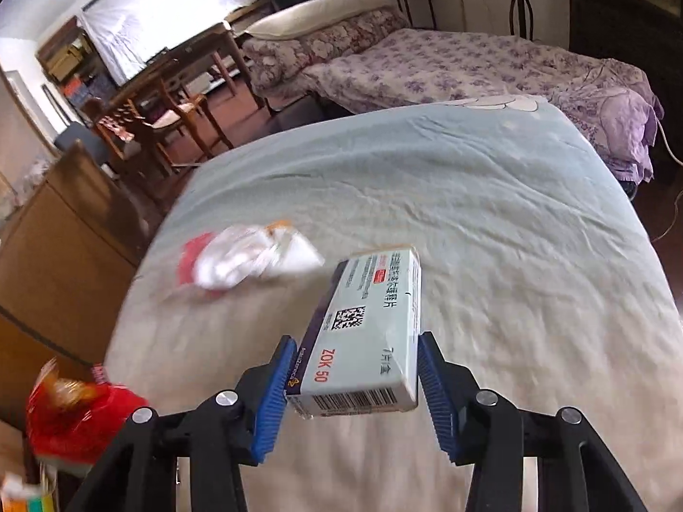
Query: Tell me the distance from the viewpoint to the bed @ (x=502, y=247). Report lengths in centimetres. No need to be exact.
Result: 17cm
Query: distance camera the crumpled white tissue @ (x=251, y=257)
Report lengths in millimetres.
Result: 181mm
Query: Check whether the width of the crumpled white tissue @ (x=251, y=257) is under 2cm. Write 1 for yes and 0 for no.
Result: 0
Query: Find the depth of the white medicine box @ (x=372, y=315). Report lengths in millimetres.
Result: 121mm
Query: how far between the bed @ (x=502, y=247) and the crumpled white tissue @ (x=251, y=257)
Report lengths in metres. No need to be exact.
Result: 0.16m
